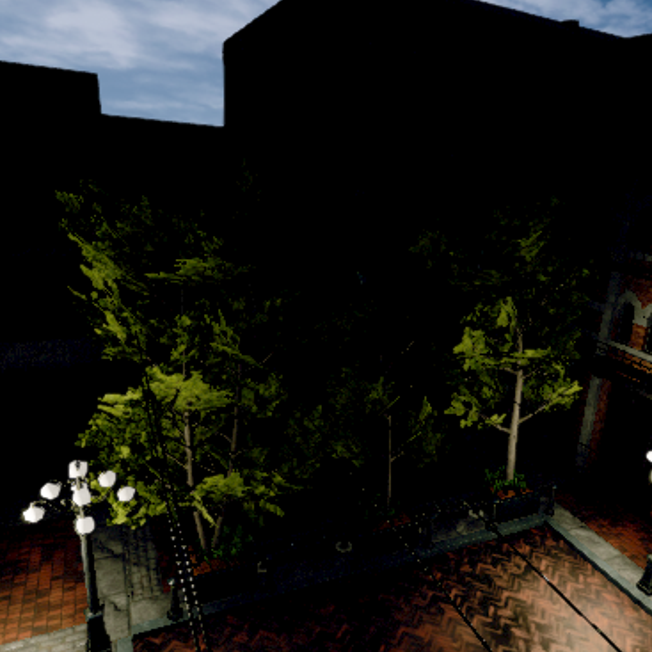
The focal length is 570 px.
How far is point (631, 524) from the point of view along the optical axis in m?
13.6

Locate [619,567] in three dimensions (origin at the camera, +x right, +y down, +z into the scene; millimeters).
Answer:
(6777, 5598, 11999)

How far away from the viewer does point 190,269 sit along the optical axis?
914 centimetres

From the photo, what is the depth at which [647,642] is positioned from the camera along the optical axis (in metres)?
10.1

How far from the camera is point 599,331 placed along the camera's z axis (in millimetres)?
15161

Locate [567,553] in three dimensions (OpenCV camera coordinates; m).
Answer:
(5.85, 5.51, 12.74)

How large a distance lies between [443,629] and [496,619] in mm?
1168

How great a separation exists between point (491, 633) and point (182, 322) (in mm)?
8227

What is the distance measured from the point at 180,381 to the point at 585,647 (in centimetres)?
900

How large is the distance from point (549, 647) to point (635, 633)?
6.30 ft

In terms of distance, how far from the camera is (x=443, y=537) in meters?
13.2

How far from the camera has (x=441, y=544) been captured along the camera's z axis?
12.9 m

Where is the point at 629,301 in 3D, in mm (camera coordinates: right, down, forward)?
(8193, -659, 14252)

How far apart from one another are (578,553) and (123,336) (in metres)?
11.1

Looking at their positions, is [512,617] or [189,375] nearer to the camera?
[189,375]

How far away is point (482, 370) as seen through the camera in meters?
13.3

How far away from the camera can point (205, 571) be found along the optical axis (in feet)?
37.2

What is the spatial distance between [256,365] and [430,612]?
6.18 metres

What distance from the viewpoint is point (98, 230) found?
9638 millimetres
